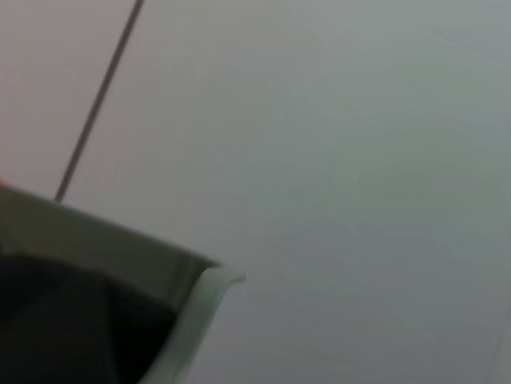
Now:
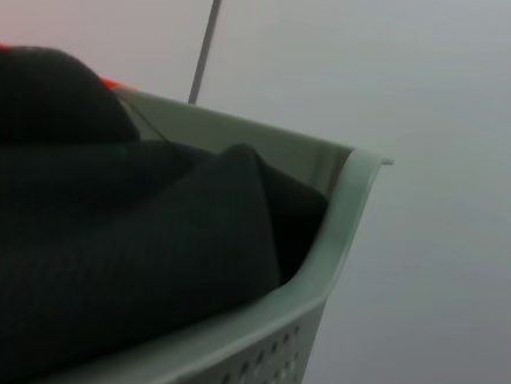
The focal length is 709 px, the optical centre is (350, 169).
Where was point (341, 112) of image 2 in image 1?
[213, 212]
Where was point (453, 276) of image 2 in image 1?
[307, 380]
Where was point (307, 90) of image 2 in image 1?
[181, 188]
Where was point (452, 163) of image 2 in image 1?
[316, 270]
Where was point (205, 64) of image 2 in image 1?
[81, 155]
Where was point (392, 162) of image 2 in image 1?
[258, 265]
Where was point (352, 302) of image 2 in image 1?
out of view
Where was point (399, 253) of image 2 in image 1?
[256, 356]
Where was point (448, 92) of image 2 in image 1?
[318, 202]
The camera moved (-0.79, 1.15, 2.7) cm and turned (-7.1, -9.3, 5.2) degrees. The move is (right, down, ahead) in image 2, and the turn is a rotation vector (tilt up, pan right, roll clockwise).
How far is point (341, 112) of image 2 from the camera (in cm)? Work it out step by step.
In image 1: (213, 212)
Lens distortion: small
Without the rotation = (213, 212) rotated by (7.1, 9.3, -5.2) degrees = (330, 131)
Disparity in y = 131 - 112 = 19 px
Pixels from centre = 131 - 169 = -38 px
Depth = (focal length * move down - pixels from centre * move ahead) / disparity = (709 * 1.15 - (-38) * 2.7) / 19 = (815.35 - (-102.6)) / 19 = 917.95 / 19 = 48.3 cm
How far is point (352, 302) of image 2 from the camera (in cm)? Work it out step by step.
In image 1: out of view, so can't triangulate
Depth ~ 49.7 cm
